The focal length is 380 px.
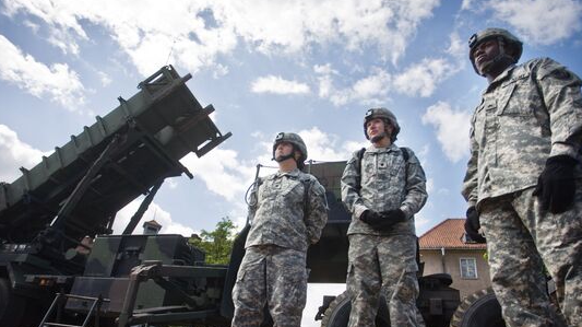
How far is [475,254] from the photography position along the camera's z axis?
62.6 feet

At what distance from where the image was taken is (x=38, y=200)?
6.78 m

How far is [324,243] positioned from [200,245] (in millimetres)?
12723

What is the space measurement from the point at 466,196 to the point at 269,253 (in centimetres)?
141

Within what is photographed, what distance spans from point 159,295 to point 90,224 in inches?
132

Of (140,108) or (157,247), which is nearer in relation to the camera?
(157,247)

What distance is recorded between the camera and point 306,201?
3.14 m

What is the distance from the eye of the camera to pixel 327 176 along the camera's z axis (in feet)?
16.6

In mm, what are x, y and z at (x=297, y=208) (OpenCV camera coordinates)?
(54, 365, 3039)

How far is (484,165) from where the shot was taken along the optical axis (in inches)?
76.8

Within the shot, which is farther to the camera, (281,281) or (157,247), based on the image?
(157,247)

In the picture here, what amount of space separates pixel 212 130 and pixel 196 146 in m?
0.46

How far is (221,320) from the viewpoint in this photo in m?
4.73

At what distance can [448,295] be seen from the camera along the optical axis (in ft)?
12.8

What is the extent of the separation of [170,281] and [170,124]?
3529 mm

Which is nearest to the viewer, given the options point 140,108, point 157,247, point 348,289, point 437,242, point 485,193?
point 485,193

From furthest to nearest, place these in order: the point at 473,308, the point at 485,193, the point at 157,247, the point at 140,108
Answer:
1. the point at 140,108
2. the point at 157,247
3. the point at 473,308
4. the point at 485,193

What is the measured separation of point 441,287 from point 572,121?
294cm

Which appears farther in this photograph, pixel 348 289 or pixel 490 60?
pixel 348 289

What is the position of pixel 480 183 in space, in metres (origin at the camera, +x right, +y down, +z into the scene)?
(0.98, 0.10, 1.92)

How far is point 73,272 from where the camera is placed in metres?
6.67

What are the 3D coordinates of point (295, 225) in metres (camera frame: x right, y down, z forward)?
(0.03, 0.48, 2.90)

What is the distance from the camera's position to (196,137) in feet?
24.7
